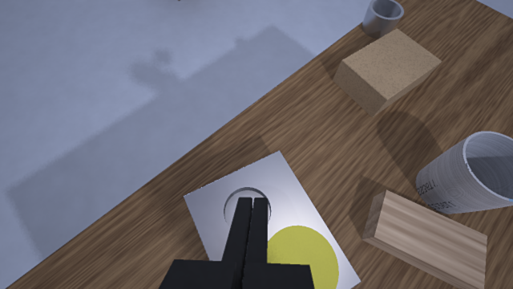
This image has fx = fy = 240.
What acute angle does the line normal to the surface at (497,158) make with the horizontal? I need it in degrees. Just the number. 3
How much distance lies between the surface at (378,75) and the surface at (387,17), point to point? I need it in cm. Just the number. 14.1
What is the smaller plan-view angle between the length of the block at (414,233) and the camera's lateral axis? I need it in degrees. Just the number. 27
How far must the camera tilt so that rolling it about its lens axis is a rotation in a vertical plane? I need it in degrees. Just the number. 63
